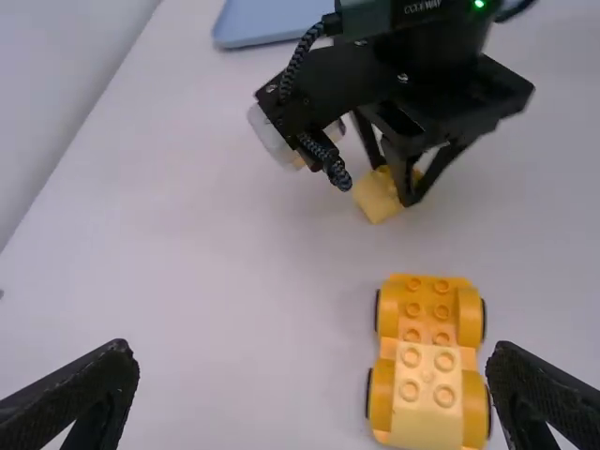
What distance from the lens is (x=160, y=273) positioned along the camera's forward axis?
0.958 ft

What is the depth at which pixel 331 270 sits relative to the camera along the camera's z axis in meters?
0.262

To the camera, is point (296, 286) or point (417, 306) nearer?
point (417, 306)

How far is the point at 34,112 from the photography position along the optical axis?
15.82 inches

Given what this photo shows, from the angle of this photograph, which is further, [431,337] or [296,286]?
[296,286]

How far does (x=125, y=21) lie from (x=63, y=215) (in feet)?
1.140

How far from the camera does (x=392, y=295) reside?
209 mm

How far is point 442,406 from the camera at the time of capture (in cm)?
16.8

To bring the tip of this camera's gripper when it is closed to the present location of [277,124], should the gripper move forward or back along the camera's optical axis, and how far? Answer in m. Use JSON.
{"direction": "forward", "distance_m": 0.083}

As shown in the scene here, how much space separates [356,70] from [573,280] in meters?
0.184

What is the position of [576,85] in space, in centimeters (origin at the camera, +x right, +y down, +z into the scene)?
(22.9, -12.2, 31.0)

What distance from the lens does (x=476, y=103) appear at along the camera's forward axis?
175mm

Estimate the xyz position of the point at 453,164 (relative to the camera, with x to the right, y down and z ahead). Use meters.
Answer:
(0.116, -0.051, 0.291)

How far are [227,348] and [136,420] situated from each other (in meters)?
0.071

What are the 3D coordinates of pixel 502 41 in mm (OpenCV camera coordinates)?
(194, -186, 360)

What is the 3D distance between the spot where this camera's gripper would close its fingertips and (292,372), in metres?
0.146

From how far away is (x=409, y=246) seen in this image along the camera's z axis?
260 millimetres

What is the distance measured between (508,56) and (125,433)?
0.441 meters

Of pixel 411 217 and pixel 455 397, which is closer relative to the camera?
pixel 455 397

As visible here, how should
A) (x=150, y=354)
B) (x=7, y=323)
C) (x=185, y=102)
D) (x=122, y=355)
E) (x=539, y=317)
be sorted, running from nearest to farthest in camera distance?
(x=122, y=355) → (x=539, y=317) → (x=150, y=354) → (x=7, y=323) → (x=185, y=102)

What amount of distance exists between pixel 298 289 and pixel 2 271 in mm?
283

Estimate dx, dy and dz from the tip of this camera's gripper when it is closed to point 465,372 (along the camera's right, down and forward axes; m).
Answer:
(0.078, 0.037, 0.086)

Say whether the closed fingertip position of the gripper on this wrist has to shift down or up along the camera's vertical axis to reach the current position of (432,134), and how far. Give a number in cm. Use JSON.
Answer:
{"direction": "up", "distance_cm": 7.9}

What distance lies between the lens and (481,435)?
0.168 meters

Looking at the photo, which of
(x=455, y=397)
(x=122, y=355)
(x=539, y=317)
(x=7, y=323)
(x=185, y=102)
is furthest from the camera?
(x=185, y=102)

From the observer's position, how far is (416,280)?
0.222 m

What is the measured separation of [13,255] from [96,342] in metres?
0.150
